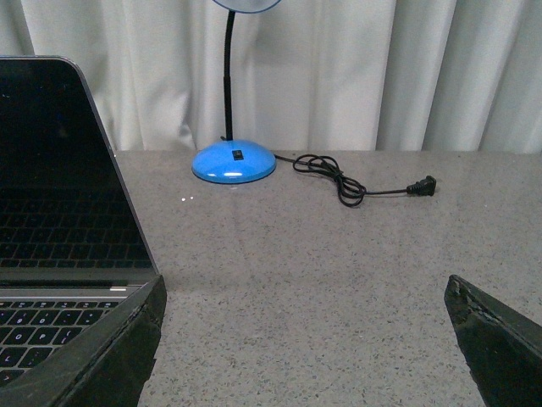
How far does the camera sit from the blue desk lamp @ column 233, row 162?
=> approximately 53.5 cm
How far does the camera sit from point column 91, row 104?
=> approximately 20.3 cm
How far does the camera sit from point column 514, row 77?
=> approximately 61.2 cm
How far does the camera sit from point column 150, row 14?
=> approximately 50.7 cm
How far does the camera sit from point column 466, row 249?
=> approximately 38.8 cm
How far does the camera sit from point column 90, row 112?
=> approximately 20.6 cm
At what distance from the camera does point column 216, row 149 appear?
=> approximately 56.7 cm
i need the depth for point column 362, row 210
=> approximately 46.0 cm
